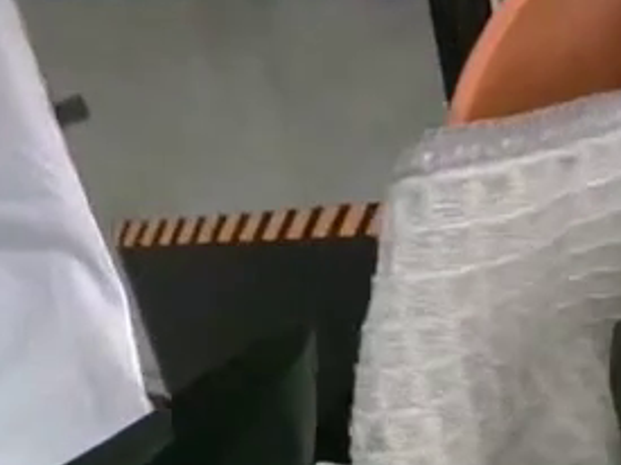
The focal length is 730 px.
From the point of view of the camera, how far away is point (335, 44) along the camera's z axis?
4.141 feet

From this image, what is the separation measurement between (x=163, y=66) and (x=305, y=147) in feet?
1.175

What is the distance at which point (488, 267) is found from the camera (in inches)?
4.50

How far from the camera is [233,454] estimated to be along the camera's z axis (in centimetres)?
6.9

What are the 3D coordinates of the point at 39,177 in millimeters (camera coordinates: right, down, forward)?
(-521, -109, 1502)

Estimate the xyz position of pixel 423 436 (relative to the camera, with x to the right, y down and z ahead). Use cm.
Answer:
(1.8, 3.3, 11.7)

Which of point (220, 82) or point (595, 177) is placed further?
point (220, 82)

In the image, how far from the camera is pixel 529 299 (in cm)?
11.6

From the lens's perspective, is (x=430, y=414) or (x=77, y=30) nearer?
(x=430, y=414)

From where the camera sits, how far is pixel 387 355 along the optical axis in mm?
117

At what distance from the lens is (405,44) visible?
1.182 meters

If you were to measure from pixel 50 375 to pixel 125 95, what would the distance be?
594mm

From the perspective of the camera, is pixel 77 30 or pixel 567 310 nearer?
pixel 567 310

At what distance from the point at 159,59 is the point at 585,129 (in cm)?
147.5

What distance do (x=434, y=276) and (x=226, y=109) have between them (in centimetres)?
137.7

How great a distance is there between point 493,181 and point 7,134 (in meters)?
1.475

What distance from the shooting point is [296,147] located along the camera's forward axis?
1.393 m

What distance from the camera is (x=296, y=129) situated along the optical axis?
1378mm

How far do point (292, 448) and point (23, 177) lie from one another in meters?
1.495

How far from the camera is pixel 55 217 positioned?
5.048 ft

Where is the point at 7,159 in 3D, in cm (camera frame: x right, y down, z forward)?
(-56.2, -13.9, 145.4)
